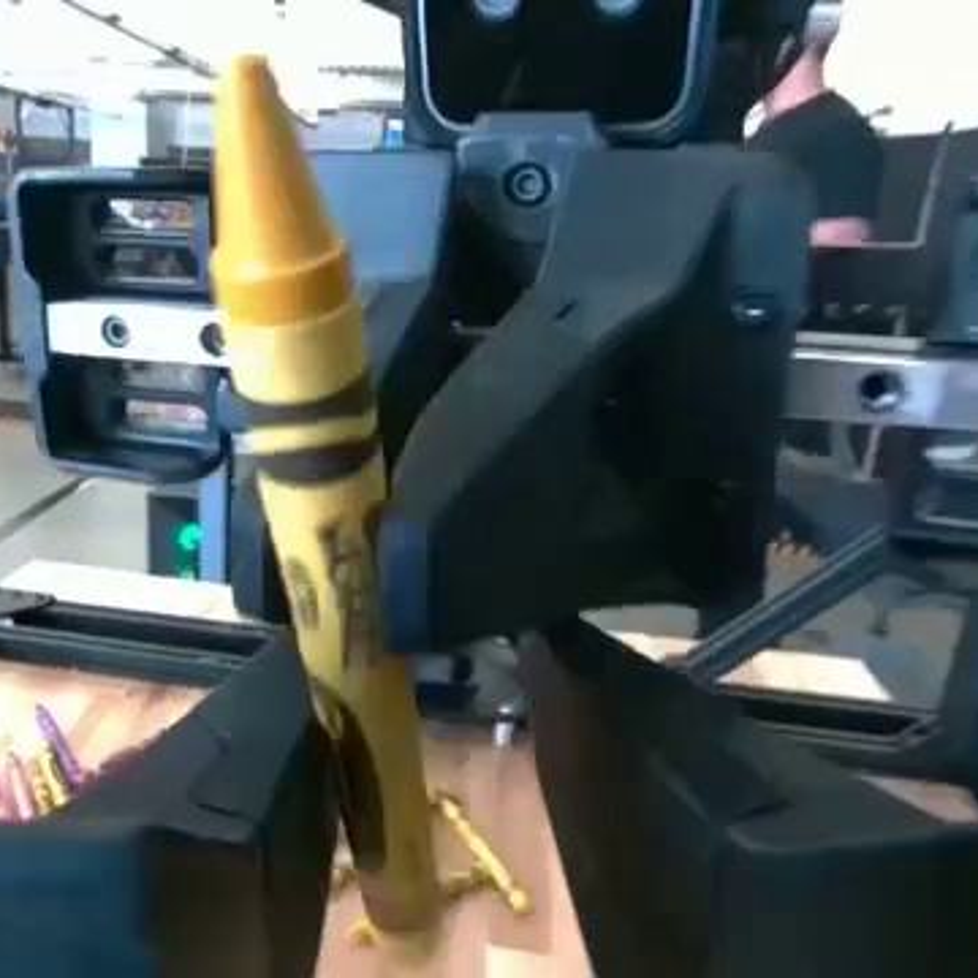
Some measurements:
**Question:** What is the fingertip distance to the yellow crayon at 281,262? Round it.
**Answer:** 3 inches

